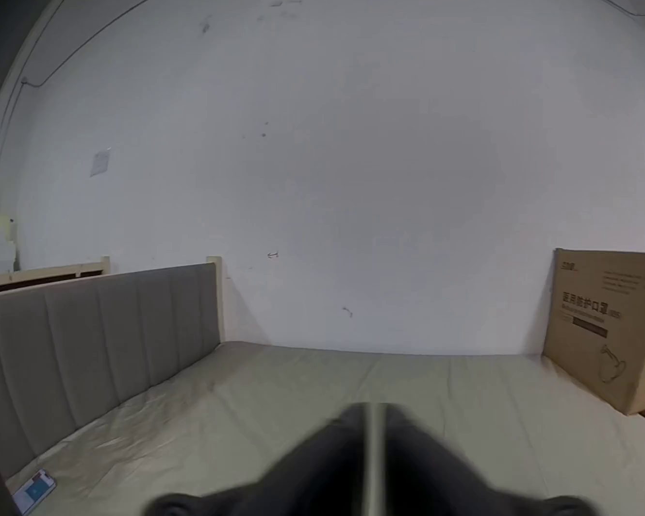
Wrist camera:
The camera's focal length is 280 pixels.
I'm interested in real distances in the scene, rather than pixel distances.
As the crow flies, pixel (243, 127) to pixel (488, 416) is 146cm.
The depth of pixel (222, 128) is 122cm.
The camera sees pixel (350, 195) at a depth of 110cm.
